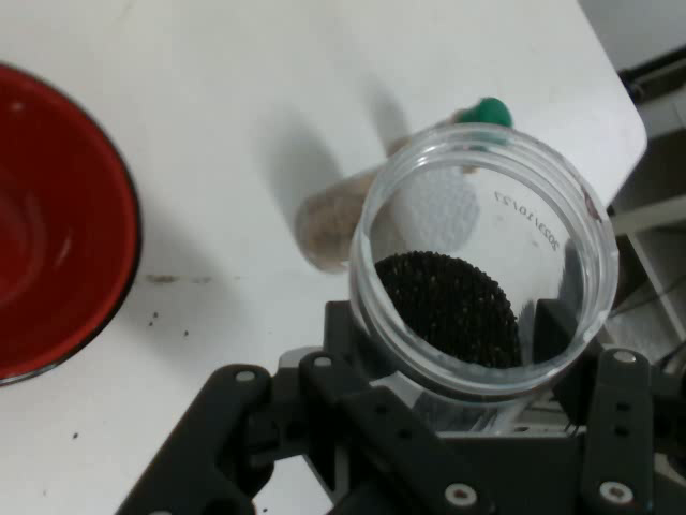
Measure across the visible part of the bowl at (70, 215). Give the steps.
Physical span ≈ 12.7 cm
Opposite edges: (70, 100), (70, 355)
Span in the image = 355 - 100 = 255 px
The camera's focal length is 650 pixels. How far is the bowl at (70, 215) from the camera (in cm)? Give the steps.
Depth = focal length × physical span / span in the image = 650 × 12.7 / 255 = 32.4 cm
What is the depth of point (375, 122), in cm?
52.5
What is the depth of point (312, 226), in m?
0.448
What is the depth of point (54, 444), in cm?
35.5
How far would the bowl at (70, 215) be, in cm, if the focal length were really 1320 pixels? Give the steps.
Depth = focal length × physical span / span in the image = 1320 × 12.7 / 255 = 65.7 cm
